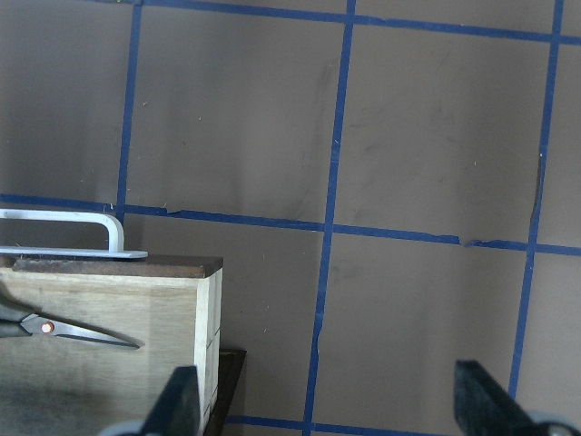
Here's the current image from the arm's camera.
How far apart sideways are the gripper tips and the scissors at (19, 320), and in what direction, in metres?
left 0.257
Say the depth of the scissors at (19, 320). (in metres)
0.374
